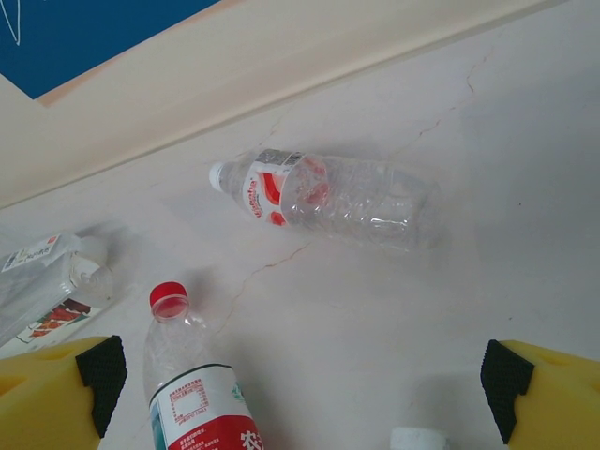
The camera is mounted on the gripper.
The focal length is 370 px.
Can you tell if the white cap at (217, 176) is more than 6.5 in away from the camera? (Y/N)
Y
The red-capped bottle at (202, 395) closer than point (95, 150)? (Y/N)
Y
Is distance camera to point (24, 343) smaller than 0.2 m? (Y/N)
N
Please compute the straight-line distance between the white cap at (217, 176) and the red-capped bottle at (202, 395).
210 mm
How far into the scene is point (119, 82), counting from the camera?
Estimated at 486 mm.
